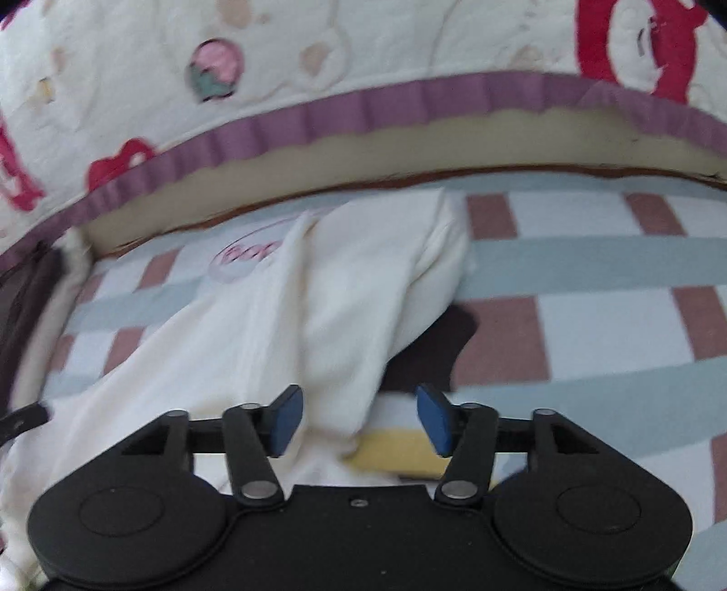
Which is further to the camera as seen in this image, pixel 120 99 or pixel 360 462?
pixel 120 99

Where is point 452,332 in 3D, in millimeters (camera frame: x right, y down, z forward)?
(66, 16, 229)

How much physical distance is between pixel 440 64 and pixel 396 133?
0.088m

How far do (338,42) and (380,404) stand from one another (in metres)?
0.295

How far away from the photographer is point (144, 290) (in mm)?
387

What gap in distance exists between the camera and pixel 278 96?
0.273 metres

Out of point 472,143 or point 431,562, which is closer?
point 431,562

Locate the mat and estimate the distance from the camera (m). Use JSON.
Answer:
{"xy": [590, 318], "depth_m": 0.200}

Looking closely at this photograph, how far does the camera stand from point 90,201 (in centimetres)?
39.1

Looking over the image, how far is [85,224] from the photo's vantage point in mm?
444

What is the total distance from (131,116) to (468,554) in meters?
0.462

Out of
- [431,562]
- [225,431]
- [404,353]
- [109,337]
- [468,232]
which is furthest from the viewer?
[109,337]

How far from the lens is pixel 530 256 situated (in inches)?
9.83

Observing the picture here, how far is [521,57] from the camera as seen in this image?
0.673 ft

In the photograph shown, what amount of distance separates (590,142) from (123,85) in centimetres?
51.4

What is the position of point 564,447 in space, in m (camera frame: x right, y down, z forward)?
(0.055, 0.037, 0.073)

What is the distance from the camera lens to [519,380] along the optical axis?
0.633 feet

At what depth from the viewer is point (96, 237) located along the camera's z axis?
0.471 metres
